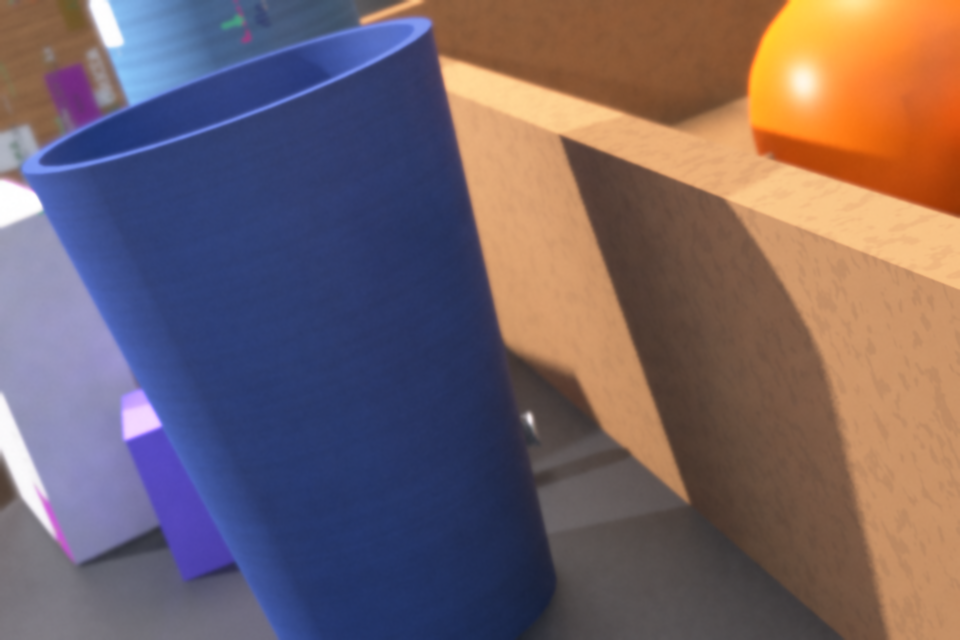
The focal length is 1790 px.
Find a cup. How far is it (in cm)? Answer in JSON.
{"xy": [318, 333], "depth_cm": 28.4}
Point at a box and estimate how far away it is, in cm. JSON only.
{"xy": [63, 392], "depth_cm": 41.4}
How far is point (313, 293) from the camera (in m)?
0.282
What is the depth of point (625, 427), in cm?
37.2
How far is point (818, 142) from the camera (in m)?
0.394
